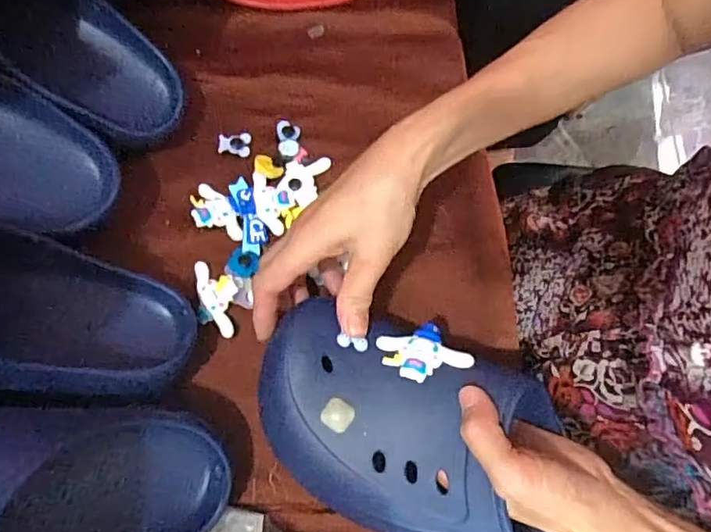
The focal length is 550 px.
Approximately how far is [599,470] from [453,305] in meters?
0.158

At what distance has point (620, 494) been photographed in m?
0.306

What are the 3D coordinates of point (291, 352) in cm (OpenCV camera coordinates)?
(-4.1, 5.5, 35.3)

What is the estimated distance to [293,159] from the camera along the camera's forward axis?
454 millimetres

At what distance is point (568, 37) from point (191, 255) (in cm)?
31.1

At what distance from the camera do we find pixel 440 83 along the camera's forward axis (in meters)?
0.480

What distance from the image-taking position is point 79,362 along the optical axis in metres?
0.366

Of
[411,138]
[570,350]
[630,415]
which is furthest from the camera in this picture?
[570,350]

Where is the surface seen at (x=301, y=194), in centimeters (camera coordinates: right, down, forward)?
(-4.3, -5.7, 44.3)

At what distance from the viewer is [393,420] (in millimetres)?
332

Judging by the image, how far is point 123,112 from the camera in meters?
0.427

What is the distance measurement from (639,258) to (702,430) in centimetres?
17.5

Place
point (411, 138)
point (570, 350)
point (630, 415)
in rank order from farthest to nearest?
point (570, 350) → point (630, 415) → point (411, 138)

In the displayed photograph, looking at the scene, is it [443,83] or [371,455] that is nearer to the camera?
[371,455]

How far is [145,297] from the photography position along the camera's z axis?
15.62 inches

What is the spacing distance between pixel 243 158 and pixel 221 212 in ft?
0.176

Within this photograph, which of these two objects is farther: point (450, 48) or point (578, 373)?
point (450, 48)

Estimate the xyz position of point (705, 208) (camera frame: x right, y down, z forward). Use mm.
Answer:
(191, -32, 305)

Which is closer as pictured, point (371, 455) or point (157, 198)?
point (371, 455)

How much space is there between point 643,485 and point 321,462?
23.4cm

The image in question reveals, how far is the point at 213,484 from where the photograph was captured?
359mm

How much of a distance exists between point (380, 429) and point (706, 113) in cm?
119.0

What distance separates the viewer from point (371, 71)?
48.5cm
